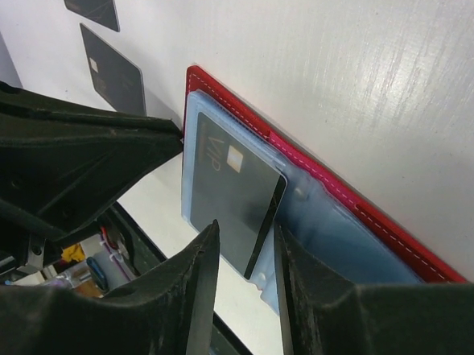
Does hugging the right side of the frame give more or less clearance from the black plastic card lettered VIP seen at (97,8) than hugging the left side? more
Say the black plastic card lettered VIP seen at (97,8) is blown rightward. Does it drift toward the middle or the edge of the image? the middle
